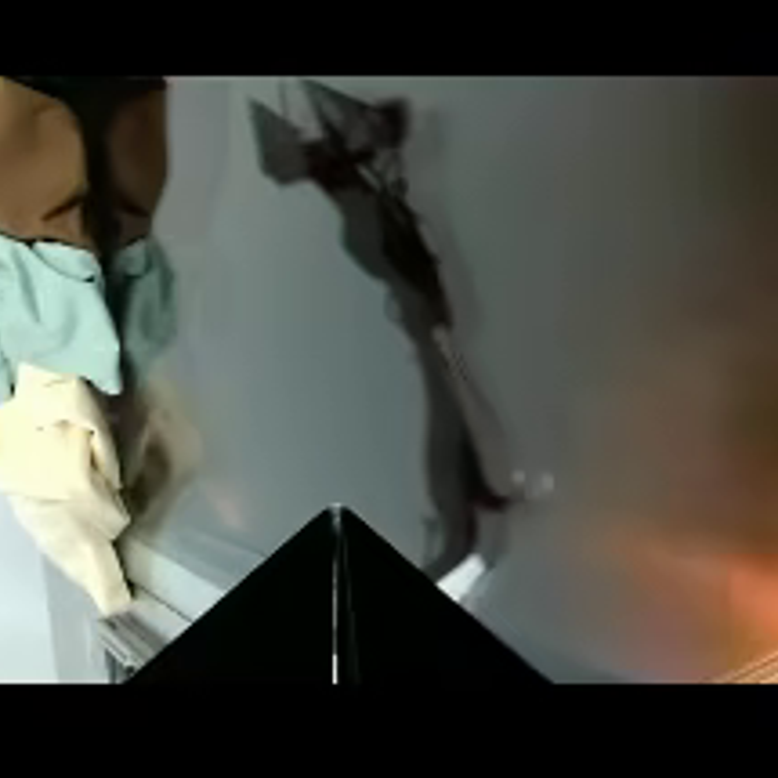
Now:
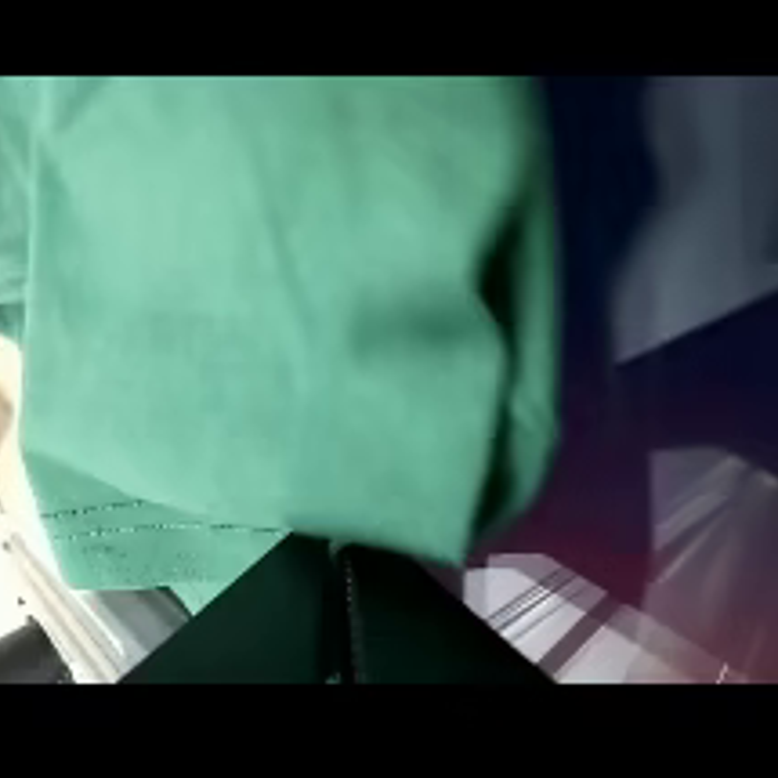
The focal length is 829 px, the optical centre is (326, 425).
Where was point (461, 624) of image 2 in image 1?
on the gripper
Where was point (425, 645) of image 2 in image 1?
on the gripper
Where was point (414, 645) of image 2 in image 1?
on the gripper
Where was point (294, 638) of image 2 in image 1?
on the gripper
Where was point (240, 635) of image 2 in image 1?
on the gripper
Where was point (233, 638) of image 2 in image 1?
on the gripper
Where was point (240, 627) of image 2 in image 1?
on the gripper
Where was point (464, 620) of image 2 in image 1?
on the gripper
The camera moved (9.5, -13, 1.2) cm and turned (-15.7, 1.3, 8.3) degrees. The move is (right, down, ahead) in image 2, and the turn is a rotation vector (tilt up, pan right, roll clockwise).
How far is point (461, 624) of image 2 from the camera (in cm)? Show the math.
Same point in image 1: it moves with the camera, so can't triangulate
Depth ~ 13.7 cm
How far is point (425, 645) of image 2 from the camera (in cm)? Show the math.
Same point in image 1: it moves with the camera, so can't triangulate
Depth ~ 13.1 cm
